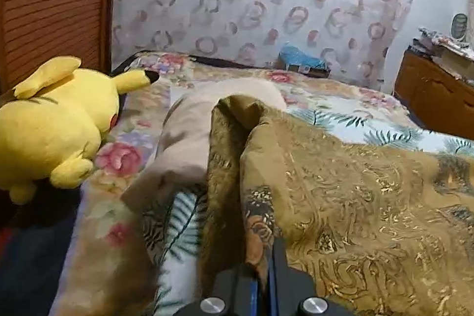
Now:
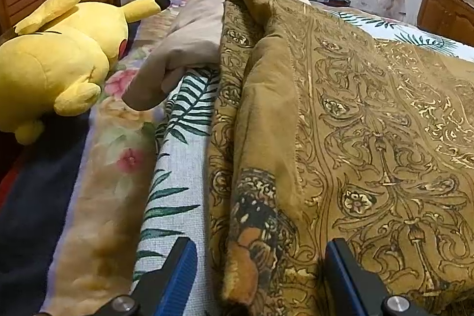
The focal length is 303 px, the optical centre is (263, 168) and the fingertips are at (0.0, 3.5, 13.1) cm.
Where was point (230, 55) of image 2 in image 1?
[215, 182]
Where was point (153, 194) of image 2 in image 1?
[159, 304]
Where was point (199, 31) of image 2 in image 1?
[189, 152]
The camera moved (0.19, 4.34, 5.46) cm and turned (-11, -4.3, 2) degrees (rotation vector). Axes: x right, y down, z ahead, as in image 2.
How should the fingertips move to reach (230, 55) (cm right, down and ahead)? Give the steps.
Match in image 1: (215, 182)
Lens distortion: too large to triangulate
Depth by eye ≈ 19.2 cm
Right of the camera ≈ -2.2 cm
Down from the camera ≈ -7.5 cm
Offset = (right, down, depth) - fingertips = (-2.2, -7.5, 19.2) - (0.0, 3.5, 13.1) = (-2.2, -11.0, 6.1) cm
Would the fingertips close on that exact spot? no
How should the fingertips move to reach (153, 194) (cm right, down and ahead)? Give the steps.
Match in image 1: (159, 304)
Lens distortion: too large to triangulate
Depth by eye ≈ 14.0 cm
Right of the camera ≈ -5.3 cm
Down from the camera ≈ 1.3 cm
Offset = (right, down, depth) - fingertips = (-5.3, 1.3, 14.0) - (0.0, 3.5, 13.1) = (-5.3, -2.2, 0.9) cm
Would the fingertips close on that exact spot? no
